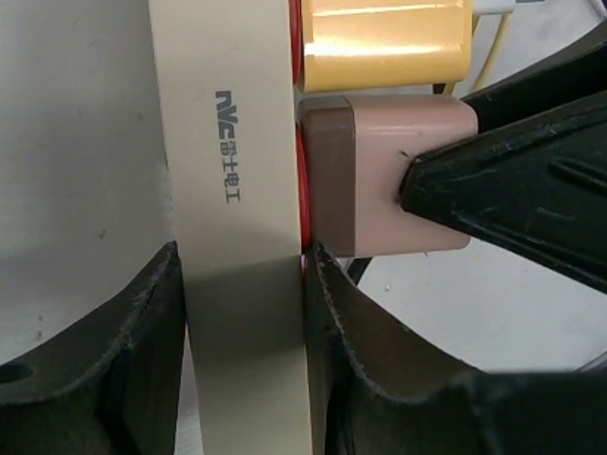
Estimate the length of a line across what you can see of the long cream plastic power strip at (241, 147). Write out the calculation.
Real size ≈ 2.7 cm
Endpoints: (168, 152), (294, 145)
Apparent size = sqrt((294 - 168)^2 + (152 - 145)^2) = 126 px
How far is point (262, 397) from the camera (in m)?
0.143
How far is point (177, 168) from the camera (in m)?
0.123
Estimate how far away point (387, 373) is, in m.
0.070
